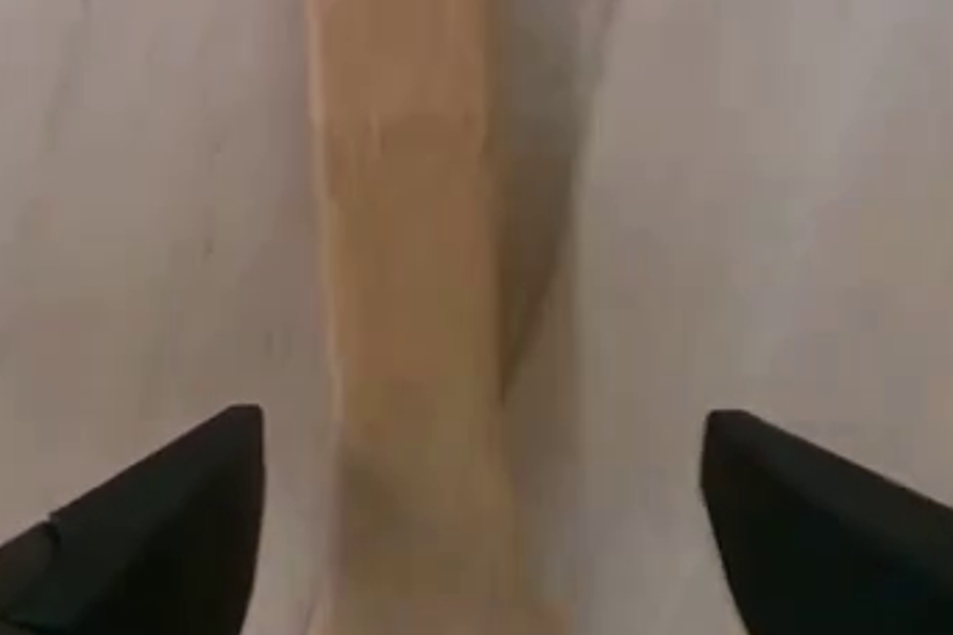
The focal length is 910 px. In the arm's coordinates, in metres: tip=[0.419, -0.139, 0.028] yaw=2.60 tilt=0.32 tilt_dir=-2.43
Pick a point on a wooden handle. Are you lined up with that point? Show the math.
Wooden handle: pixel (408, 327)
Spot straight below the gripper: (463, 441)
Offset right in the image ≈ -0.008 m
Offset up in the image ≈ 0.016 m
Image right, in the arm's axes = (cos(yaw), sin(yaw)) = (cos(2.60), sin(2.60)) = (-0.857, 0.516)
Image up, in the arm's axes = (-sin(yaw), cos(yaw)) = (-0.516, -0.857)
Move = offset right * image right + offset up * image up = -0.008 * (-0.857, 0.516) + 0.016 * (-0.516, -0.857) = (-0.001, -0.018) m
Goal = tip + move = (0.419, -0.139) + (-0.001, -0.018) = (0.418, -0.157) m
Distance to move = sqrt((-0.001)^2 + (-0.018)^2) = 0.018 m
Lined up (within 0.02 m)? 0.018 < 0.02, so yes
